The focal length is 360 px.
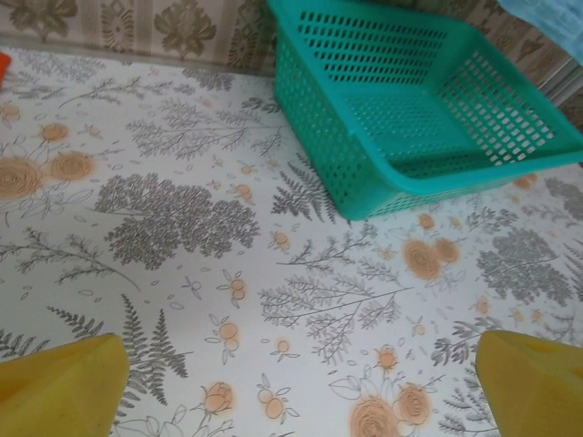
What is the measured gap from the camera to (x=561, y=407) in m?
0.065

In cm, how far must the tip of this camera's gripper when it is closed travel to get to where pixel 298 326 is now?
19.2

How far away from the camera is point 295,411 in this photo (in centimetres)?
24.4

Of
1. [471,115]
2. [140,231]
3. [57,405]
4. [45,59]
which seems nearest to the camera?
[57,405]

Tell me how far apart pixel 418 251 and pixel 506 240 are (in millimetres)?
149

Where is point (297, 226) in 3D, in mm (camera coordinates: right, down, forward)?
(3, 7, 333)

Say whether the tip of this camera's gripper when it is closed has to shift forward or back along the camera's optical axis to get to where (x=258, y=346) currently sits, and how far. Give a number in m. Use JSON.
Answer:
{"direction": "forward", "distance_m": 0.165}

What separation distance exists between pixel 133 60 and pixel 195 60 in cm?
8.2

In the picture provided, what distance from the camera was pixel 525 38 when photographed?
57.8cm

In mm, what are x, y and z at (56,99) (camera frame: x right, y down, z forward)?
(-213, -107, 314)

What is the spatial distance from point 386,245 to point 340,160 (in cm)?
10.3

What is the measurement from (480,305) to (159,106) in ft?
1.256

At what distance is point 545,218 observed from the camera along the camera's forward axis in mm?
498

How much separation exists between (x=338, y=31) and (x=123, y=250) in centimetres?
33.9

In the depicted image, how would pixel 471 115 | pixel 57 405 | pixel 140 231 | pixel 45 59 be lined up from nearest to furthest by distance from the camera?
pixel 57 405 → pixel 140 231 → pixel 45 59 → pixel 471 115

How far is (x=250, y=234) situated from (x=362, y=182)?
0.105 m

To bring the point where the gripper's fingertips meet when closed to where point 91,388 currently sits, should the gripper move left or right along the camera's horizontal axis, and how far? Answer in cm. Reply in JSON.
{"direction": "left", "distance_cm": 4.8}

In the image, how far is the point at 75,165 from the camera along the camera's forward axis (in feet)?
0.939

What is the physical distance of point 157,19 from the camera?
15.19 inches

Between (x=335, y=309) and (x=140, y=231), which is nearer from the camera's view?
(x=140, y=231)

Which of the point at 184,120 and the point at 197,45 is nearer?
the point at 184,120

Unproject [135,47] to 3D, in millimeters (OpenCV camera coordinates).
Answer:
(-183, -197, 404)

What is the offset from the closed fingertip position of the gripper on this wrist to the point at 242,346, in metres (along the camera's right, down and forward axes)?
(-0.039, 0.058, 0.162)

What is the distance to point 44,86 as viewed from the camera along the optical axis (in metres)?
0.317

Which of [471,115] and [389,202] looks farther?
[471,115]

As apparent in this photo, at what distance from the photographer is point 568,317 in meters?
0.400

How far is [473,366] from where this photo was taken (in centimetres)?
31.6
